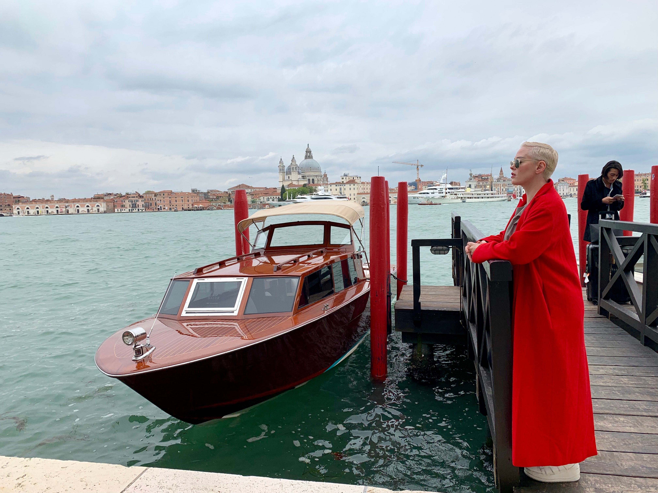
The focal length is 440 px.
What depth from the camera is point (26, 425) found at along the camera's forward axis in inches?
256

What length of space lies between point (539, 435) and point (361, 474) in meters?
2.87

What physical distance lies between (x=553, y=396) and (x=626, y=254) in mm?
5039

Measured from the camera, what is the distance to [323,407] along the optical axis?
21.5 feet

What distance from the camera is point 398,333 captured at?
995 cm

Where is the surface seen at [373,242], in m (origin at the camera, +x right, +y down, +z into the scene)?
(0.69, -0.05, 6.89)

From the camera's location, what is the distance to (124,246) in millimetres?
34875

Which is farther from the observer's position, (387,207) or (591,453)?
(387,207)

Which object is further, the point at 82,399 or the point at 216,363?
the point at 82,399

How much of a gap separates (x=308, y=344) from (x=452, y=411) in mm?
2268

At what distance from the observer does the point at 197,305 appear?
6258 mm

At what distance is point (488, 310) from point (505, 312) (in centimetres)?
78

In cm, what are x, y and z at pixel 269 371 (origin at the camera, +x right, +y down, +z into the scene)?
(-77, 161, 567)

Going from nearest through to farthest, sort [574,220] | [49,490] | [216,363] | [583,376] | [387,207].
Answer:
1. [583,376]
2. [49,490]
3. [216,363]
4. [387,207]
5. [574,220]

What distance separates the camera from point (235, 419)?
614 cm

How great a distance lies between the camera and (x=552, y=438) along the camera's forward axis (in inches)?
101

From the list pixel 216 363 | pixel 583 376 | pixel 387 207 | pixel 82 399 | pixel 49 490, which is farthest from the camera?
pixel 387 207

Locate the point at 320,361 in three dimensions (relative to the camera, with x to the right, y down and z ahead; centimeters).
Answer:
(-13, 178, 682)

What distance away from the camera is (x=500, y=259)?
2629 mm

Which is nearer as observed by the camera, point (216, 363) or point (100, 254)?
point (216, 363)

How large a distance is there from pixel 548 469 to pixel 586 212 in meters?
10.8

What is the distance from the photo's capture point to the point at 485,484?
14.9ft

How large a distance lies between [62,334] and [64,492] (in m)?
9.01
